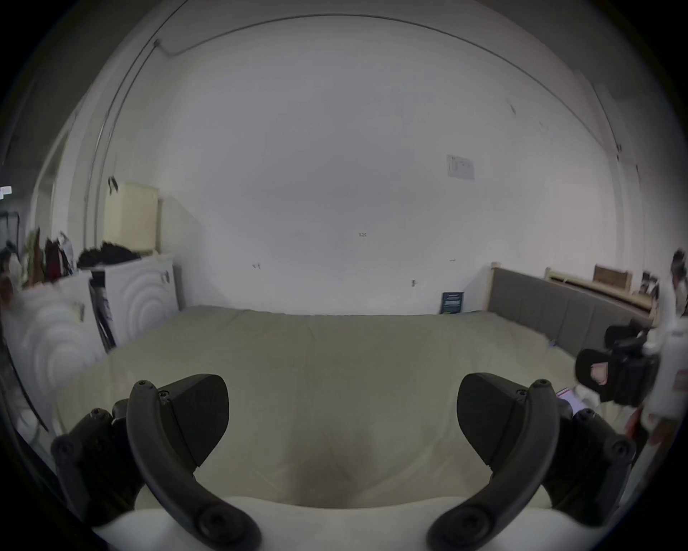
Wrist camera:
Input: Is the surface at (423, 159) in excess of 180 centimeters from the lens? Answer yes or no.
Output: No.
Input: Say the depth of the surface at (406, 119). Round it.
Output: Roughly 104 centimeters.
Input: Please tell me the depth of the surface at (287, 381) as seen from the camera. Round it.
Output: Roughly 56 centimeters.
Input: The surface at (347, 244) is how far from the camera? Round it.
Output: Roughly 118 centimeters.
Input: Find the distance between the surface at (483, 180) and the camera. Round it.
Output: Roughly 113 centimeters.
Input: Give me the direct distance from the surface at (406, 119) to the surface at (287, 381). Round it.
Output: Roughly 155 centimeters.
